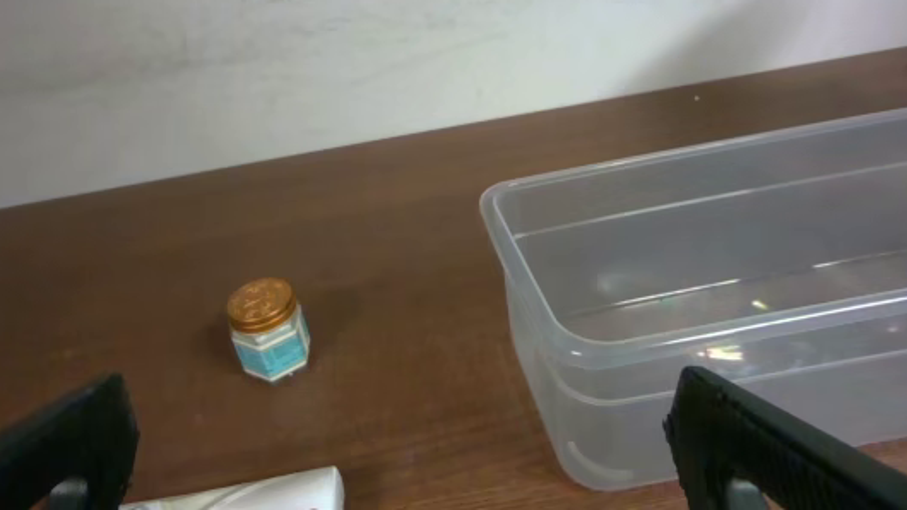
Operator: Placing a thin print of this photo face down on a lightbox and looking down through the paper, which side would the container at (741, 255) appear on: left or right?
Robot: Left
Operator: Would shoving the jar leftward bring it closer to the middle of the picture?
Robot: No
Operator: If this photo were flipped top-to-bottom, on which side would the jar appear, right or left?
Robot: Left
